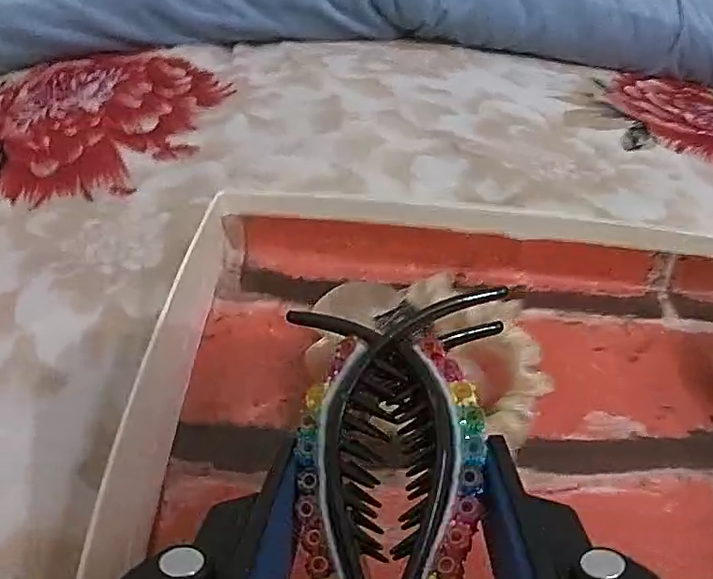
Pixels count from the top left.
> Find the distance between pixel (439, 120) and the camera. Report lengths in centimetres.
About 39.3 centimetres from the camera.
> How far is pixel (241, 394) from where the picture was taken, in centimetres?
It's 19.8 centimetres away.
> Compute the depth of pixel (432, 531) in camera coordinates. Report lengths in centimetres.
Maybe 9.6 centimetres.
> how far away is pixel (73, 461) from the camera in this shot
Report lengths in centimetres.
The camera is 17.1 centimetres from pixel (73, 461).
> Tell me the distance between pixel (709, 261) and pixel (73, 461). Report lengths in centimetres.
29.0 centimetres or so.
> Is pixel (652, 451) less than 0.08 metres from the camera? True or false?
false
